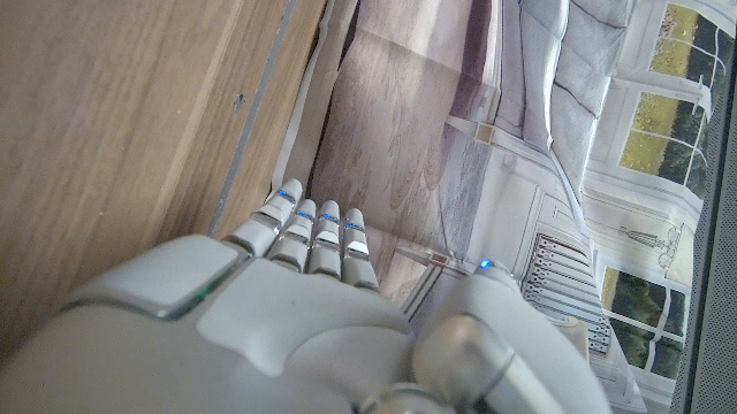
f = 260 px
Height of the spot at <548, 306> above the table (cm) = 46
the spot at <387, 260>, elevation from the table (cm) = 19
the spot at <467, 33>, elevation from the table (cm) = 21
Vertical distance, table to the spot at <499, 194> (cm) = 32
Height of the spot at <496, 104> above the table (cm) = 28
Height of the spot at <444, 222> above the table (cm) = 25
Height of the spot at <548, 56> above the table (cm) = 40
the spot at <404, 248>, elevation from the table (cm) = 21
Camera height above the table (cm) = 10
